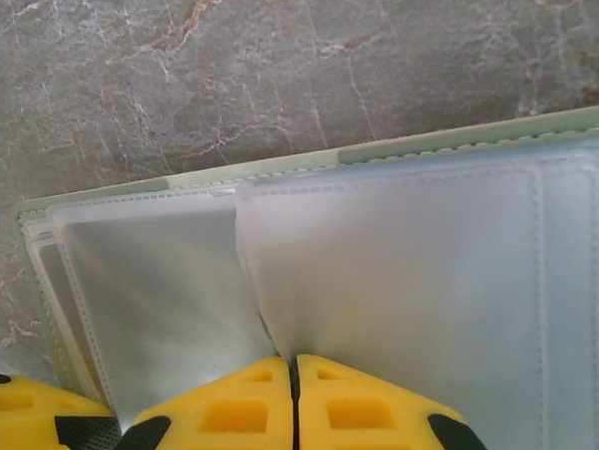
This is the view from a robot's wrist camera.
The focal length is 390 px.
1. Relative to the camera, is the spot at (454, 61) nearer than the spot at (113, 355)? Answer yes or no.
Yes.
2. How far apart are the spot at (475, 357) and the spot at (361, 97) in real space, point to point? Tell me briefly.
Close to 5.5 centimeters.
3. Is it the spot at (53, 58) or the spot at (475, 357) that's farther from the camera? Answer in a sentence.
The spot at (53, 58) is farther.
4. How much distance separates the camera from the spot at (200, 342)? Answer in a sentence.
The depth is 10.0 centimeters.
